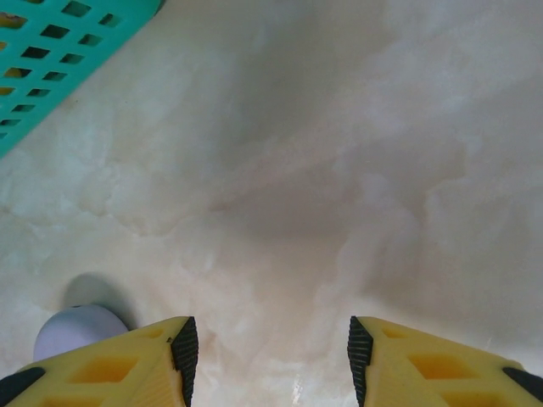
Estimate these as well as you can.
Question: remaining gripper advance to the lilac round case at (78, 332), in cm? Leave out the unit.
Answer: 2.7

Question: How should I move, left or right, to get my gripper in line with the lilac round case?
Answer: left

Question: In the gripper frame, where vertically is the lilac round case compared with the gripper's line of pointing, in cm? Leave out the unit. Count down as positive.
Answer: 2.8

